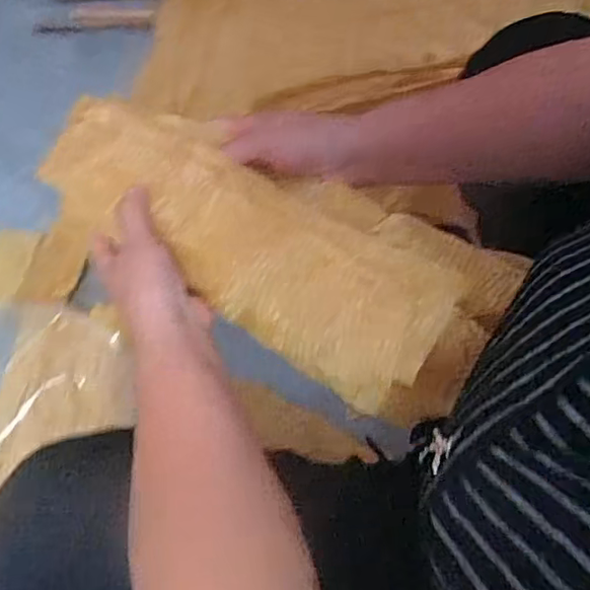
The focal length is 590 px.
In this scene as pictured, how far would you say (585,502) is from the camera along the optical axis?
0.719 feet

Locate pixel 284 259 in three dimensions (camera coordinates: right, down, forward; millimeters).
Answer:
(-7, -25, 406)

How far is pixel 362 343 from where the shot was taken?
0.397 m

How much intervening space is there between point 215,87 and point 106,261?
2.367 feet

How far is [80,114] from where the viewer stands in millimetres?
471

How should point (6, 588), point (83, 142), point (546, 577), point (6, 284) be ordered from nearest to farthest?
point (546, 577), point (6, 588), point (83, 142), point (6, 284)

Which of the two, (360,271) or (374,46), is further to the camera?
(374,46)

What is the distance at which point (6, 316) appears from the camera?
81.7 centimetres

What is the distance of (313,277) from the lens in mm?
403

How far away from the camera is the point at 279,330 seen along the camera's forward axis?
40.5 centimetres

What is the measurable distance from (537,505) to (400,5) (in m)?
1.063

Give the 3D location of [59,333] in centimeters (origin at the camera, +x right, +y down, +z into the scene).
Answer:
(-29.2, 4.7, 73.5)

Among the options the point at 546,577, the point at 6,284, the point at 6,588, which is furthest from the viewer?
the point at 6,284

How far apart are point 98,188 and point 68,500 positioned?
0.749 feet

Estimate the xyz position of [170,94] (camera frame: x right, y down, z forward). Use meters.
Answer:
(-0.215, -0.346, 1.025)

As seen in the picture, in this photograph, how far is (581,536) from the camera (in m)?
0.211

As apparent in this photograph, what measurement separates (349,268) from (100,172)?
8.04 inches

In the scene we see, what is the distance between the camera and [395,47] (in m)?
1.079

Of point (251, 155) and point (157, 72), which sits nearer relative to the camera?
point (251, 155)

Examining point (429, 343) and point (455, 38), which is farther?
point (455, 38)

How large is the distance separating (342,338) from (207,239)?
0.116 metres

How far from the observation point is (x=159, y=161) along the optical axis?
0.432 m

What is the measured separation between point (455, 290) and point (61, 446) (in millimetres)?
297
